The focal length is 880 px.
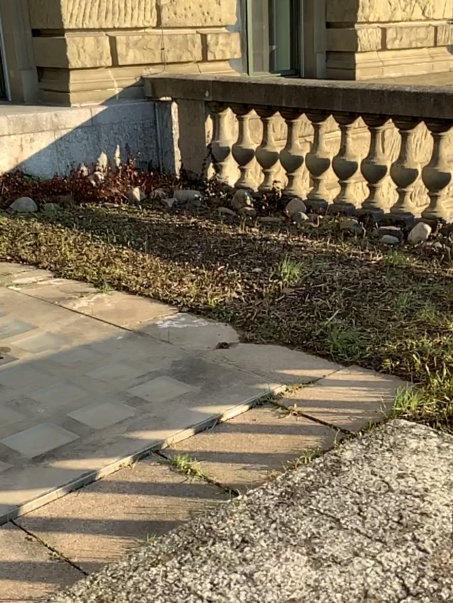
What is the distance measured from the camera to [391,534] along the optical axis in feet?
2.64

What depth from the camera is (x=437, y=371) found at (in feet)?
10.0

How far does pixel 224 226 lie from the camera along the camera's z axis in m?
5.05

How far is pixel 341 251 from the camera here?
14.7 feet

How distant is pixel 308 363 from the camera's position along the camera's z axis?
10.5 feet

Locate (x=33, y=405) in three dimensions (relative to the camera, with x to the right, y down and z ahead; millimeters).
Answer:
(-637, 344, 2946)

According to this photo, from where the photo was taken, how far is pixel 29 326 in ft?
12.1

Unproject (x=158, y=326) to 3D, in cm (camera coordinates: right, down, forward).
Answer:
(-28, 10, 362)

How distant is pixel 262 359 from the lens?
10.7 ft

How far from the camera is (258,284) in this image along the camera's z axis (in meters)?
4.07

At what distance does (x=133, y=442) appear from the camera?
2669 mm

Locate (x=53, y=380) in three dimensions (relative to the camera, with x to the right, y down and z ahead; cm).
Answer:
(-60, 28, 313)
